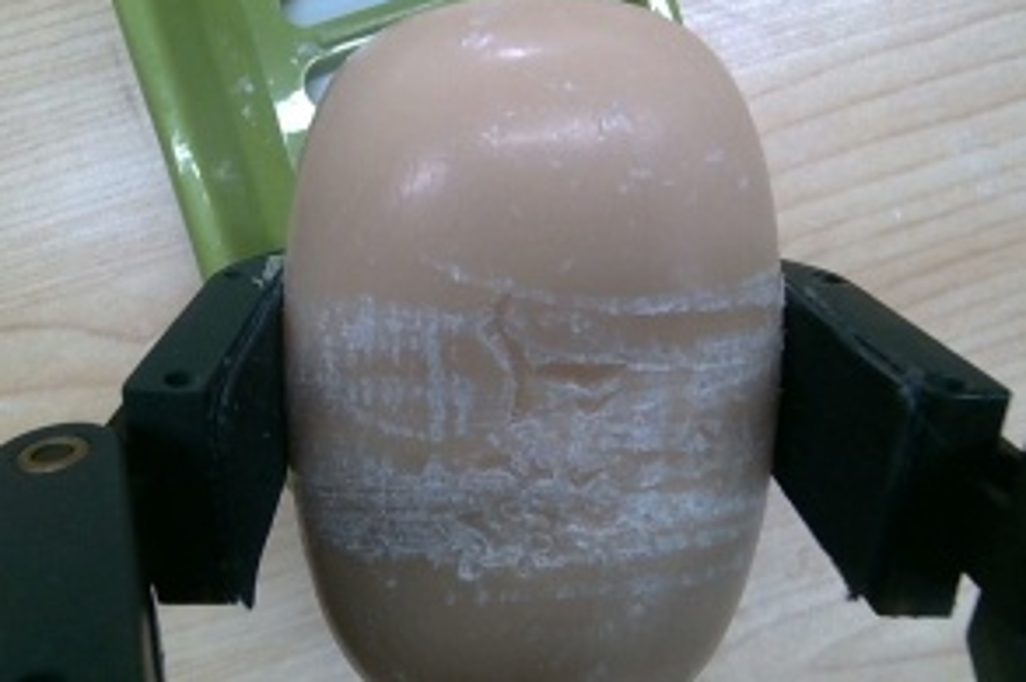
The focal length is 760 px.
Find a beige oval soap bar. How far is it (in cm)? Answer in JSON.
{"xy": [534, 267], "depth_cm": 7.2}
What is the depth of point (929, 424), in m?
0.07
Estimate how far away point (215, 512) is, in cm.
7.1
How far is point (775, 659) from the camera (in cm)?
17.2
